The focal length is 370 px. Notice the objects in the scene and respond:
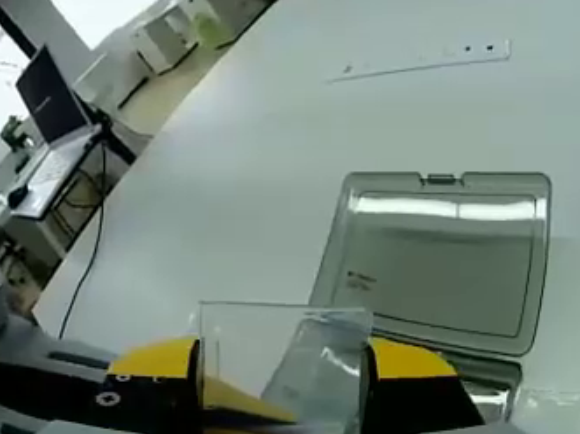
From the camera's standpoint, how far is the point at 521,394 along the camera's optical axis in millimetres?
192

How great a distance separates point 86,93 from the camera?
197.2 centimetres

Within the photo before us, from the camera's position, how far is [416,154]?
37.8cm

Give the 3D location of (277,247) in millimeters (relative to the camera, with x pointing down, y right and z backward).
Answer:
(33, -13, -400)

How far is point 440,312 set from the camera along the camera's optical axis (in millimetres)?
227

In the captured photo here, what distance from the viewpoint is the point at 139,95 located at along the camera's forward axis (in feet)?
13.684

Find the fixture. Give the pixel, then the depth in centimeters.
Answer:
(433, 277), 23.9 centimeters

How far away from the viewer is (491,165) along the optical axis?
0.317 meters

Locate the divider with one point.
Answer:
(284, 364)

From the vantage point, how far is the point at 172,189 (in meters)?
0.611

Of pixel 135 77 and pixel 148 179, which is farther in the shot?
pixel 135 77

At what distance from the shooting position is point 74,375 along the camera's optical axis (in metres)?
0.113

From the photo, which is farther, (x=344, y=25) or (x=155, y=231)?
(x=344, y=25)

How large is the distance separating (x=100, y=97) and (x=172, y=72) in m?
2.276

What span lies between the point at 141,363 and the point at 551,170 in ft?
1.125

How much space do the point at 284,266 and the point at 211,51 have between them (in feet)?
13.412

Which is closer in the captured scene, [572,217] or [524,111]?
[572,217]

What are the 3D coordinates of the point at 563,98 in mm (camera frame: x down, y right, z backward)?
(-117, 300, -305)

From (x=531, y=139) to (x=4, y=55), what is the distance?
4.362 metres
